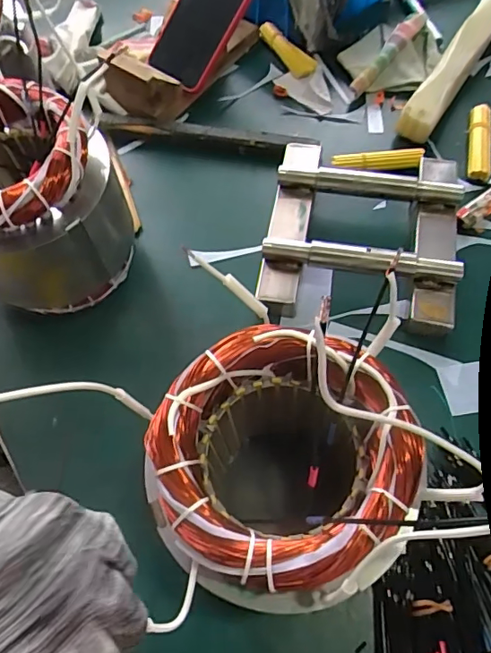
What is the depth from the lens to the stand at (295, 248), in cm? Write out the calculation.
Edge pixels: (262, 244), (463, 270)
Real size across the view ≈ 19.8 cm
Size in the image = √((463 - 262)² + (270 - 244)²) = 203 px
Focal length ≈ 510 px
Distance from the camera = focal length · real size / size in the image = 510 · 19.8 / 203 = 49.7 cm
